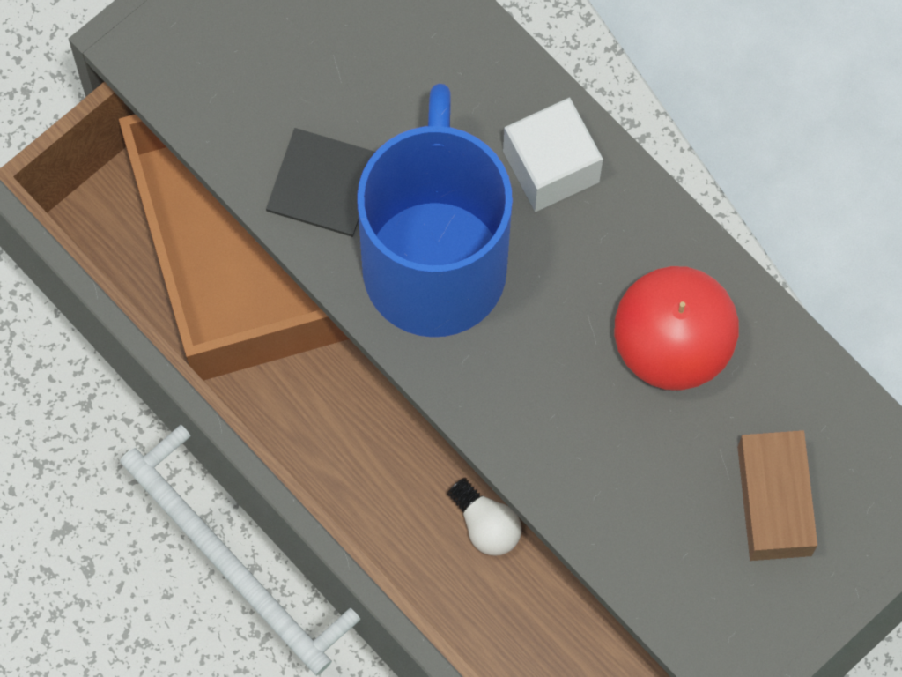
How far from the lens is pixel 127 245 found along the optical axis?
1.60 m

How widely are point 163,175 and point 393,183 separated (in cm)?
20.9

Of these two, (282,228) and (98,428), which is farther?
(98,428)

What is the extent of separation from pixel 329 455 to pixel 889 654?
343mm

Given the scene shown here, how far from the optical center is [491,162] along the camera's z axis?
139.7 centimetres

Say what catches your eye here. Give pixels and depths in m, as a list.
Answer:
- block [552, 154]: 1.465 m

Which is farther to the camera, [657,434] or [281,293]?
[281,293]

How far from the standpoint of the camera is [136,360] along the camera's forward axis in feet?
4.87

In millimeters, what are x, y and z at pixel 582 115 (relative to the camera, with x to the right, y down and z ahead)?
(67, -113, 1510)

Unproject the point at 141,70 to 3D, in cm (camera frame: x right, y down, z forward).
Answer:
(-15.7, -13.6, 151.6)

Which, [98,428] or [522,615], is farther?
[98,428]

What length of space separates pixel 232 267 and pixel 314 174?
0.388 feet

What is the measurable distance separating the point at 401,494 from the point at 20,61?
0.39m

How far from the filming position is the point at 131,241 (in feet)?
5.25

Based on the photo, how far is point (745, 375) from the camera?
1470mm

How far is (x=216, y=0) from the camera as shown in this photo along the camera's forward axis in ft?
5.01

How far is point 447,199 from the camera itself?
58.44 inches

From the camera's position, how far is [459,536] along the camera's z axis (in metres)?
1.55
